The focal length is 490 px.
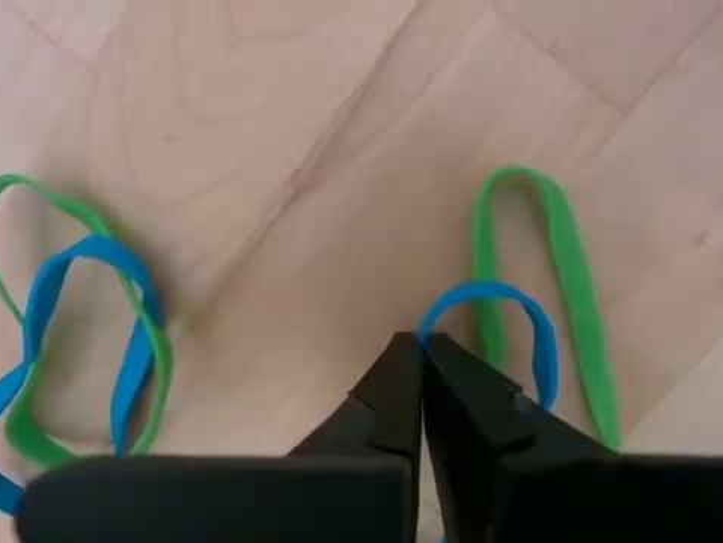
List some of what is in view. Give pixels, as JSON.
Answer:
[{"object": "blue rubber band", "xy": [497, 294]}]

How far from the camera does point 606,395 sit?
0.095 m

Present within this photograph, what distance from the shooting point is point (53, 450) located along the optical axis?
0.362 feet

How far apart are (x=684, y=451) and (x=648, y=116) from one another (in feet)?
0.222

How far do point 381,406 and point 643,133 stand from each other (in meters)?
0.068

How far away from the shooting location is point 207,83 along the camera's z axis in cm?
9.4

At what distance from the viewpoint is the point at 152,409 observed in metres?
0.105

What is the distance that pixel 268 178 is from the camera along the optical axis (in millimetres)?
96

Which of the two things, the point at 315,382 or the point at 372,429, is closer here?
the point at 372,429

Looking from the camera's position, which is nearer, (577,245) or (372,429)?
(372,429)

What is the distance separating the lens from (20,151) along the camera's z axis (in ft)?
0.329

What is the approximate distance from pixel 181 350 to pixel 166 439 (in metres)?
0.022

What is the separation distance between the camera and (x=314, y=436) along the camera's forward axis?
6.2cm

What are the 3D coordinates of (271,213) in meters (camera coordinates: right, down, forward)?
(-0.018, -0.011, 0.097)

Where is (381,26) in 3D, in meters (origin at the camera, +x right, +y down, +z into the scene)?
(0.004, -0.044, 0.089)

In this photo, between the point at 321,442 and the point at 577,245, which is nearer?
the point at 321,442

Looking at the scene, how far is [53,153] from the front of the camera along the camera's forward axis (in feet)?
0.327

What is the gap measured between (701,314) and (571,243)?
30mm
